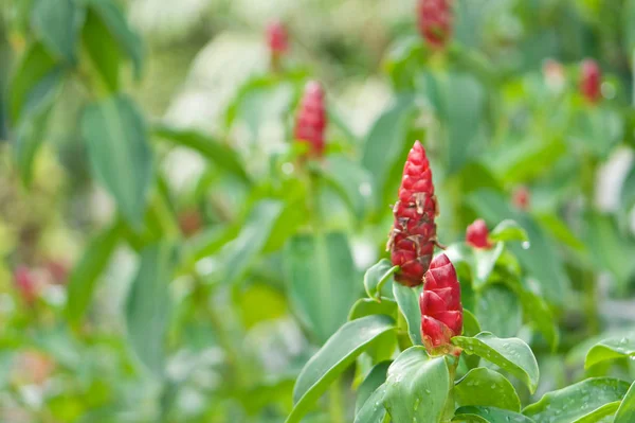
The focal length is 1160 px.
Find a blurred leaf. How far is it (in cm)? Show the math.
Position in the image: (120, 153)
Edge pixels: (106, 99), (140, 227)
Size in pixels = √((140 − 106)² + (227 − 99)²) = 132 px
True size ≈ 13.5 cm
Distance from the camera = focal length × true size ÷ size in pixels = 1160 × 13.5 ÷ 132 = 118.6 cm
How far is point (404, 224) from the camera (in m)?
0.75
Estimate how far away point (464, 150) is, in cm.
111.3
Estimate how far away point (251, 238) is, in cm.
105.7
